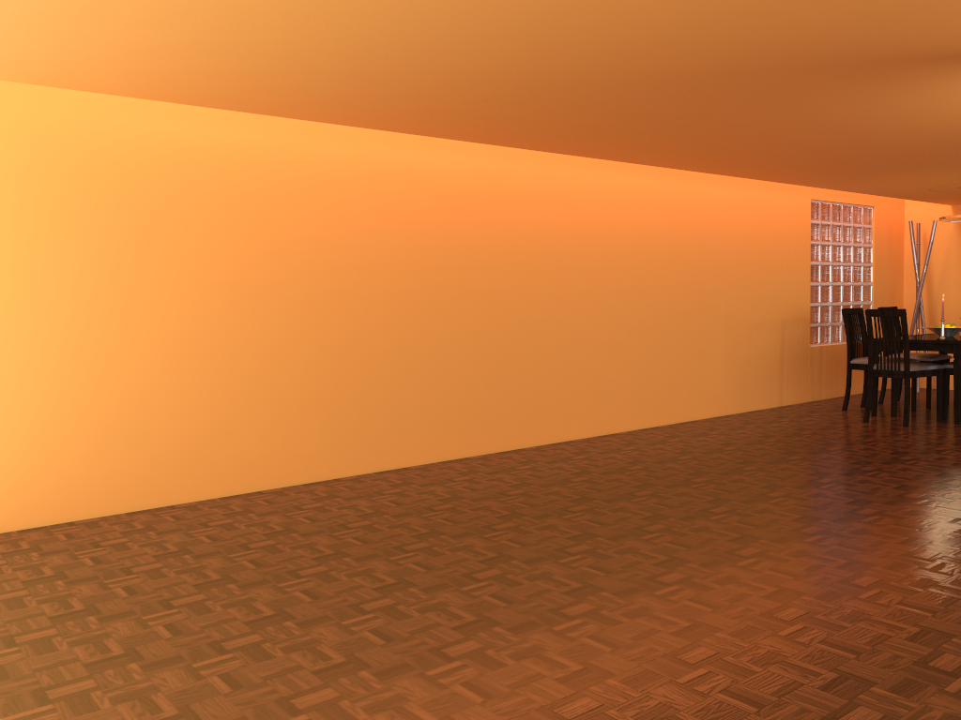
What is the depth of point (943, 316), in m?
5.983
